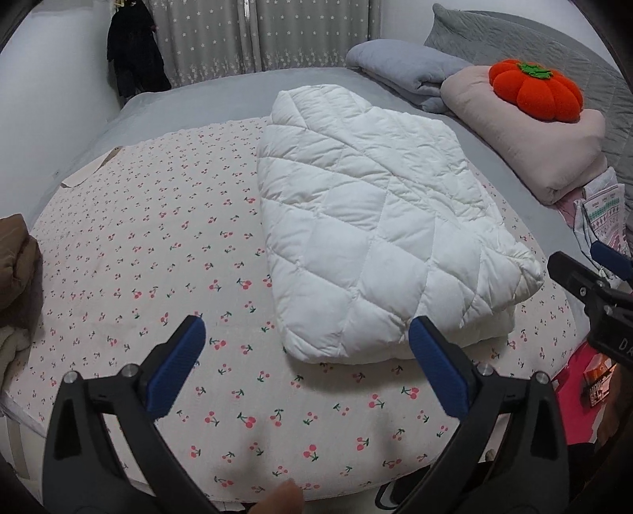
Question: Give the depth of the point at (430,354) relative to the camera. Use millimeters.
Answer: Around 80 mm.

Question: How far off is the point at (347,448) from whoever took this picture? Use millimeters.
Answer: Around 146 mm.

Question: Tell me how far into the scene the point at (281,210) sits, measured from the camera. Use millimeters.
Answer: Around 199 mm.

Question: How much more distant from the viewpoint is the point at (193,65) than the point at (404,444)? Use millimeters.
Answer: Around 1195 mm.

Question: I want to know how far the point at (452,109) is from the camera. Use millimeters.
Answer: Around 594 mm.

